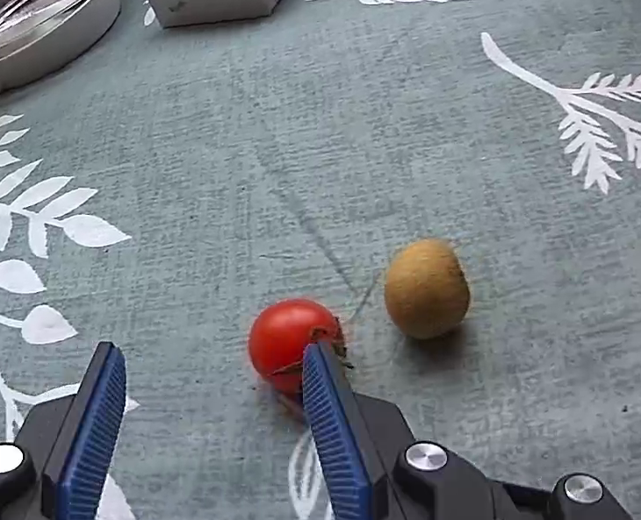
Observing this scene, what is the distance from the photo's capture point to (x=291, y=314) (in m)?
0.151

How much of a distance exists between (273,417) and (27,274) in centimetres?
13.9

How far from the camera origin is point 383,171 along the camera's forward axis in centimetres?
20.7

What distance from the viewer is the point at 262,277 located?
18.9cm

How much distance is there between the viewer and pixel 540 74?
0.714 feet

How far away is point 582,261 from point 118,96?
25.4 centimetres

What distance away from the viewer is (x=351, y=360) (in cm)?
16.1

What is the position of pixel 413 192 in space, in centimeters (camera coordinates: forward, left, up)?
(19.7, -3.5, 2.4)

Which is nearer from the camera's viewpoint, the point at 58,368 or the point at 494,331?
the point at 494,331

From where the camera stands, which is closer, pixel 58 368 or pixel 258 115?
pixel 58 368

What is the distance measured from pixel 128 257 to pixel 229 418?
0.088 metres

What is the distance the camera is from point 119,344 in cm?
18.3

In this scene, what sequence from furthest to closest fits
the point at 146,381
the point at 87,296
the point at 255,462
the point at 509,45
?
the point at 509,45 → the point at 87,296 → the point at 146,381 → the point at 255,462

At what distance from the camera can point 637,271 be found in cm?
15.2

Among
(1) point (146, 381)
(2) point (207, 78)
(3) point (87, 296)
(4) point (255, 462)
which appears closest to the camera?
(4) point (255, 462)

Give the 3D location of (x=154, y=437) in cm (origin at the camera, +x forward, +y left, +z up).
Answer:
(15.7, 5.0, -5.6)

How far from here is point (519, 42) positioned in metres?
0.233

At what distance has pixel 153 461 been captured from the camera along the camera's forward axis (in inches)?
5.97

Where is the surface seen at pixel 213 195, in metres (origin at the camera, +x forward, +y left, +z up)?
(0.221, 0.044, 0.027)

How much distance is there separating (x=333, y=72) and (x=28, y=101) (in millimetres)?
231

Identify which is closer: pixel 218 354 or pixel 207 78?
pixel 218 354

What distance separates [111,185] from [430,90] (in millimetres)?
155
